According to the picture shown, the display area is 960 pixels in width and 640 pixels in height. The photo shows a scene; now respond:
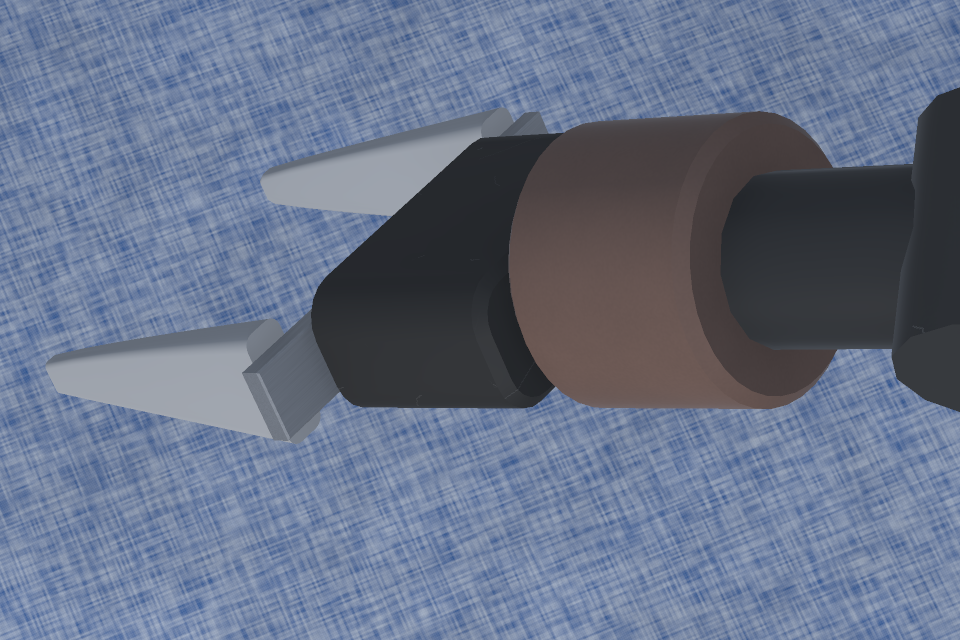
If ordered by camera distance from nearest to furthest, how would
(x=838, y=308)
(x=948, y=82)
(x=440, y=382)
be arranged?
(x=838, y=308)
(x=440, y=382)
(x=948, y=82)

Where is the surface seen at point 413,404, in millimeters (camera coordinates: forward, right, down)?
(902, -16, 21)

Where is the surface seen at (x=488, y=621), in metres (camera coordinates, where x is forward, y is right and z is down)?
(1.280, 0.003, 0.105)

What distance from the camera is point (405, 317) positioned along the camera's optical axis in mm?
884

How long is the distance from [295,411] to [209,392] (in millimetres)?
30

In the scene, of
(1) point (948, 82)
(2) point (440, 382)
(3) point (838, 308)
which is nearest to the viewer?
(3) point (838, 308)

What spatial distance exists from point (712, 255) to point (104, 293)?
518 mm

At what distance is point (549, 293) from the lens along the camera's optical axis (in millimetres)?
864

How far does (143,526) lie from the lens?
50.89 inches

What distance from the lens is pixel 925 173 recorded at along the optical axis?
812mm

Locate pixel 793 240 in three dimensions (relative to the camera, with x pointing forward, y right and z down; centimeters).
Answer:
(83.4, 7.1, -1.8)

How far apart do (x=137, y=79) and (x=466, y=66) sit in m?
0.121

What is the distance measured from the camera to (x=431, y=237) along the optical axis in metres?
0.906

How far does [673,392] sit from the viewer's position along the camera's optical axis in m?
0.862

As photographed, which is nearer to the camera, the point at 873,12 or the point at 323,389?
the point at 323,389

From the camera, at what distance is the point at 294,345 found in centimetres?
90.5

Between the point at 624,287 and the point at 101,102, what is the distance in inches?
21.36

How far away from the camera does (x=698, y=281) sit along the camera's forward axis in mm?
841

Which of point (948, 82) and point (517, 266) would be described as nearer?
point (517, 266)

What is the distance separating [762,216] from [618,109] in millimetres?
520

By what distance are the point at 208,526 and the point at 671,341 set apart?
47.3 cm

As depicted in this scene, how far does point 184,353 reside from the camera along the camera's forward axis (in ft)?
3.023
